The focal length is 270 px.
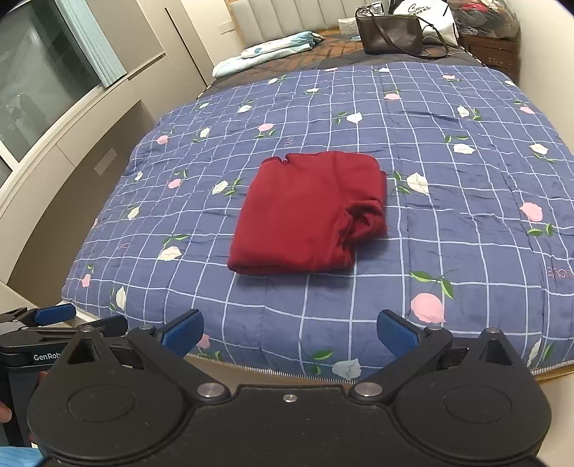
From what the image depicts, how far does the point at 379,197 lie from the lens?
1.303 feet

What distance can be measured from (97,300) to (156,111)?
1.468 m

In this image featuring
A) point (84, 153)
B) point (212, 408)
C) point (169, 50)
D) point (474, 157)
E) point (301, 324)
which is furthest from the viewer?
point (169, 50)

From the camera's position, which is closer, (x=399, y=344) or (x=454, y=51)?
(x=399, y=344)

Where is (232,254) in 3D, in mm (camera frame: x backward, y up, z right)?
(-425, -11, -92)

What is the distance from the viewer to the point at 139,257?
23.71 inches

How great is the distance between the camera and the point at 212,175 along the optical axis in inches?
26.94

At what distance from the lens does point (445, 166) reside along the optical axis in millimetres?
466

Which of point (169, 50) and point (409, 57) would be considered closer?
point (409, 57)

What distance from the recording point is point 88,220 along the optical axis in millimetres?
1532

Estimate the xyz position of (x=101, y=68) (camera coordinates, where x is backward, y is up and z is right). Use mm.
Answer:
(-1425, 1492, -1561)

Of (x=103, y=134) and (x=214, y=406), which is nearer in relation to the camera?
(x=214, y=406)

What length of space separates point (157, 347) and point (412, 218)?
440mm

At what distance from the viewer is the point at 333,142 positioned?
23.93 inches

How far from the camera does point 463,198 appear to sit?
0.415m

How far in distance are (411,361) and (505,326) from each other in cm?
35.4

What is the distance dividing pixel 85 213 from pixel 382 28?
2096 millimetres

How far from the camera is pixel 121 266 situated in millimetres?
608

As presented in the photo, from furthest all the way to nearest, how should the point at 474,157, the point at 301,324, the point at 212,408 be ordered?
1. the point at 474,157
2. the point at 301,324
3. the point at 212,408

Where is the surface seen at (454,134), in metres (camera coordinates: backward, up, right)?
(-0.502, 0.267, 0.387)

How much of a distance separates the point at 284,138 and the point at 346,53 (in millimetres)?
824

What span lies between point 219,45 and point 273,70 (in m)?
1.184

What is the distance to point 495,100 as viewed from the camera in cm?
52.7
